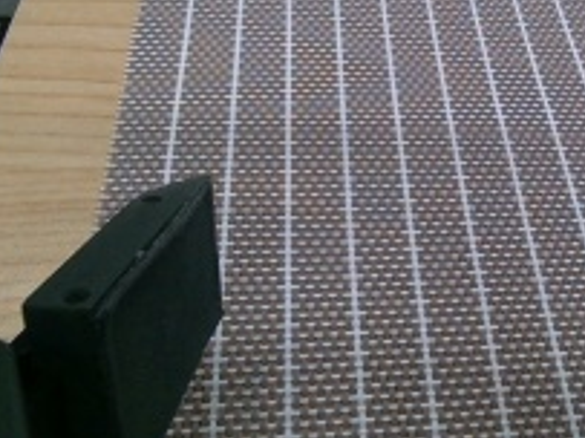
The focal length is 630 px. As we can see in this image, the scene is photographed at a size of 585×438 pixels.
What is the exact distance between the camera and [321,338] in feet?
0.395

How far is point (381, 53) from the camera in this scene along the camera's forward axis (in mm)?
158

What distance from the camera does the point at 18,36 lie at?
16.1 centimetres

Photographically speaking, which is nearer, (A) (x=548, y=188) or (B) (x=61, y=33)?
(A) (x=548, y=188)

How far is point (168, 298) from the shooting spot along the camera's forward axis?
8.2 cm

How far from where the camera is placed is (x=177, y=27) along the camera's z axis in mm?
163

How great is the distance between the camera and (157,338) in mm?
79

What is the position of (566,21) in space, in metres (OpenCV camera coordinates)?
(0.077, -0.056, 0.164)

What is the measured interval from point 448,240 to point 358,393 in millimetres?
37

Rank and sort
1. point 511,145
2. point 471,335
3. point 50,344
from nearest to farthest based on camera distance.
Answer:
point 50,344, point 471,335, point 511,145

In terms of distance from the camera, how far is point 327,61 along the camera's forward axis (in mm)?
157

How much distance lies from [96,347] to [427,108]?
10.4cm

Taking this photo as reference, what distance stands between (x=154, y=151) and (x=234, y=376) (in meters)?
0.054

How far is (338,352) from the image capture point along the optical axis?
0.119 meters

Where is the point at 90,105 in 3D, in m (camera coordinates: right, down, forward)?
(-0.045, -0.026, 0.150)

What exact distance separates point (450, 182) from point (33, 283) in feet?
0.285

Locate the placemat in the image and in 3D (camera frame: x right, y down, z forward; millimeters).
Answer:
(476, 93), at (47, -32, 151)

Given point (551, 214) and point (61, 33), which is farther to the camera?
point (61, 33)
